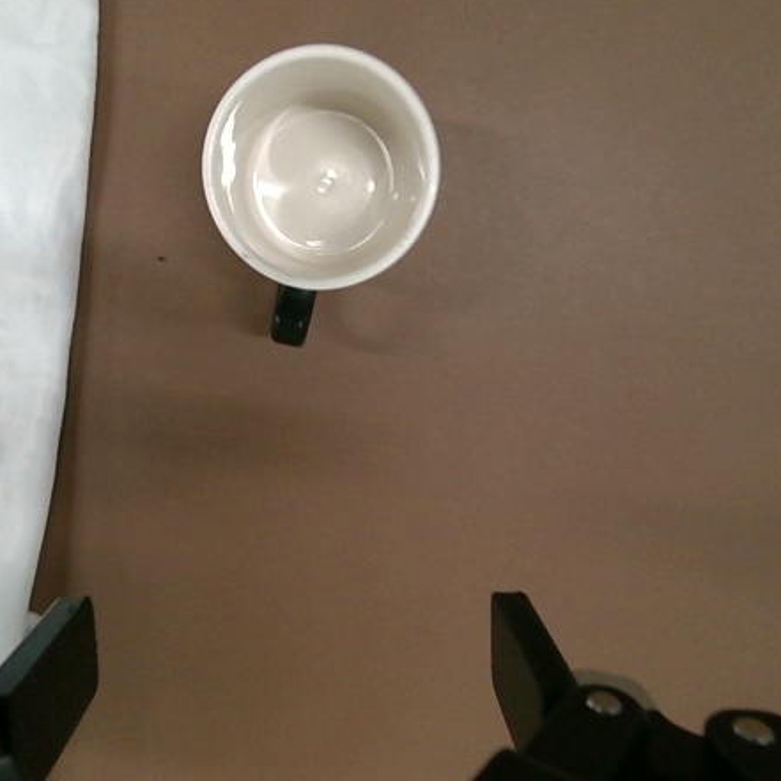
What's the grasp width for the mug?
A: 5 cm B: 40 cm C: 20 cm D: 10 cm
D

